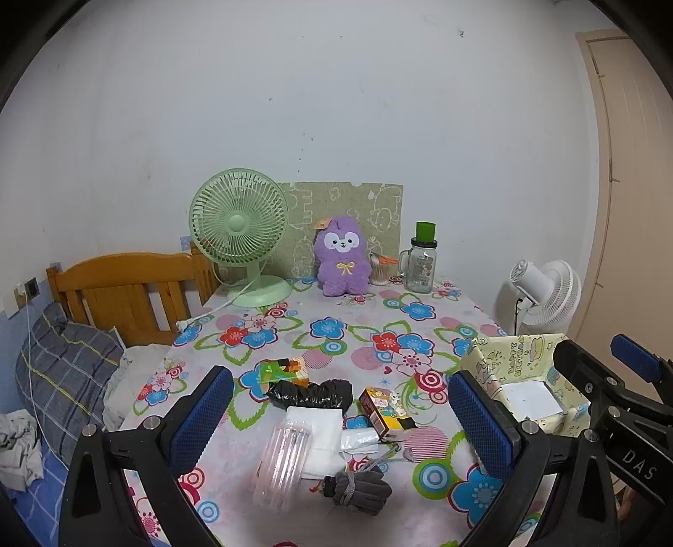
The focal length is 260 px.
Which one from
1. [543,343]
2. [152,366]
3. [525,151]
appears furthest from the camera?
[525,151]

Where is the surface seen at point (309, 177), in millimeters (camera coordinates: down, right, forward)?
(-327, -83, 671)

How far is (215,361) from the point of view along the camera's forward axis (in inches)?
16.11

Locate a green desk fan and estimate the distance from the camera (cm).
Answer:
[240,227], 48.4 cm

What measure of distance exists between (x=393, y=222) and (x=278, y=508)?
73.8 cm

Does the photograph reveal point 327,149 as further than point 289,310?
Yes

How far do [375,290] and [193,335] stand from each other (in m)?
0.47

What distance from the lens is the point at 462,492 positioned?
0.651 feet

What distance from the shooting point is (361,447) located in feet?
0.88

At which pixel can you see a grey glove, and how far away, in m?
(358, 490), 0.190 m

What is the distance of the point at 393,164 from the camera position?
2.207ft

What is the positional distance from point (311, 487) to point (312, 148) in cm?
74.1

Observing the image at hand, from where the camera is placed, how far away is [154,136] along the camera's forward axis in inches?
21.21

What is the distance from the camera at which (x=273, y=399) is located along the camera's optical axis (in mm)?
313

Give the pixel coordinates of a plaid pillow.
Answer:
(63, 370)

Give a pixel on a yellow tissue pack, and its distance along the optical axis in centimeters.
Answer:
[385, 408], 28.4 centimeters

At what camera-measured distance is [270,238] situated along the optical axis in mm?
531

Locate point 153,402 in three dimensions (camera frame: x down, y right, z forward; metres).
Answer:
(0.168, -0.290, 0.301)

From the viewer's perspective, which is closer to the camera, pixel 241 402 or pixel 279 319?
pixel 241 402

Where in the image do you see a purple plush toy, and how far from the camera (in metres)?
(342, 261), 0.647 metres

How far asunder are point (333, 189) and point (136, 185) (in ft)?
2.13

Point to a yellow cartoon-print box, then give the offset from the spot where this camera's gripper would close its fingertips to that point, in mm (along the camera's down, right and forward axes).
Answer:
(505,358), offset (58, 239, 180)

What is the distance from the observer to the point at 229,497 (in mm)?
196
